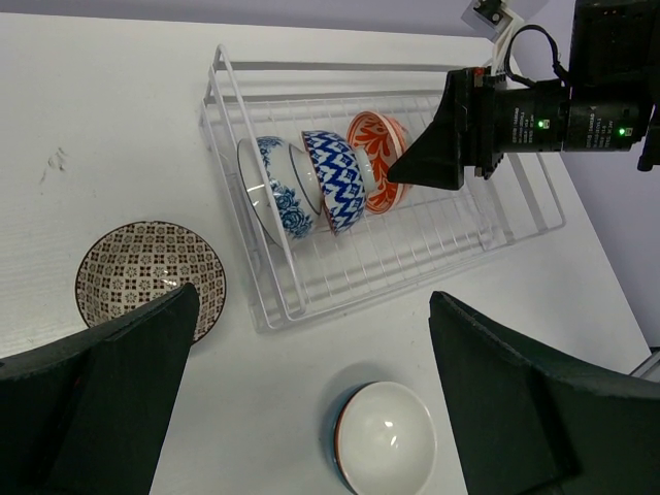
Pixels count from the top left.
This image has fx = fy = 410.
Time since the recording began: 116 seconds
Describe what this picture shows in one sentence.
Patterned bowls sit in a white wire rack on a white table, with more bowls on the tabletop, a gripper's dark fingers in the foreground and another robot arm reaching in from the upper right.

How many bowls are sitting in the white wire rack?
Three bowls

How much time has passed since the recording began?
116 seconds have passed since the recording began.

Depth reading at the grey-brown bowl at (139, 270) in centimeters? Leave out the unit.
38.0

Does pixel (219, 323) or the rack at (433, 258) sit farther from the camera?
rack at (433, 258)

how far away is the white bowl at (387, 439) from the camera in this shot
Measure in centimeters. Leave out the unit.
45.8

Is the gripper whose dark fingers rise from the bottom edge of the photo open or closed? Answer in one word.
Open

